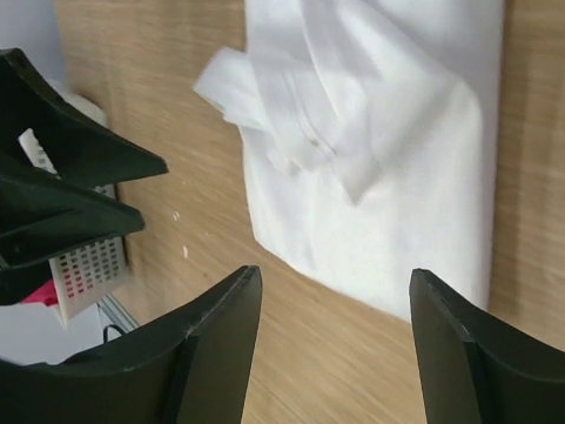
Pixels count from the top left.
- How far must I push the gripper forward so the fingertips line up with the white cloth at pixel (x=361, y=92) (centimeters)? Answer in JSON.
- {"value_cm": 8.0}
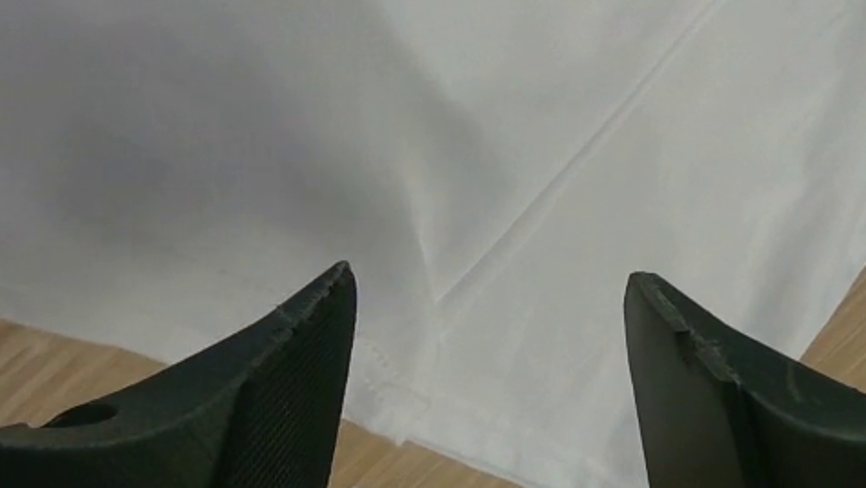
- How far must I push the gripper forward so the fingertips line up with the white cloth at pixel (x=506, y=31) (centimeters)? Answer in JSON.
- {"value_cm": 6.4}
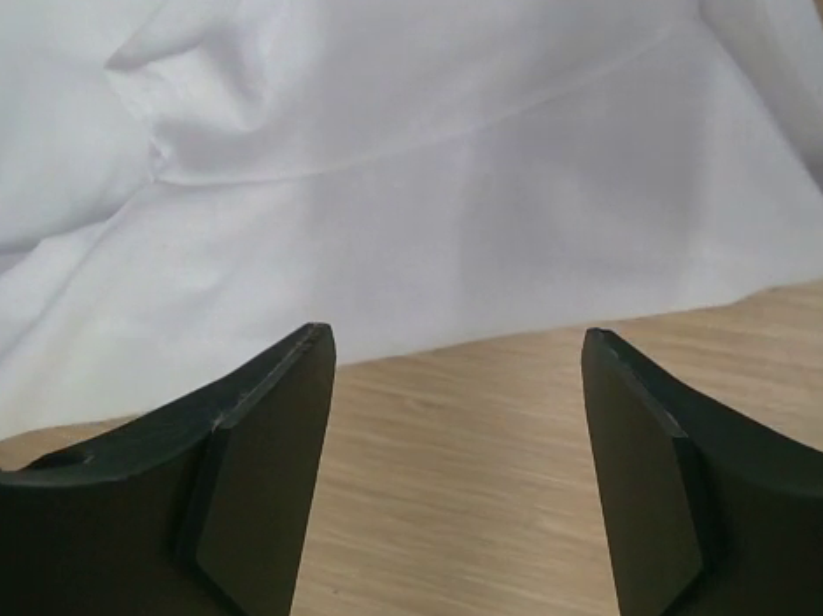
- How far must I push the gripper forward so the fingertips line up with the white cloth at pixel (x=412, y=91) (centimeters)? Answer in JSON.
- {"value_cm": 10.7}
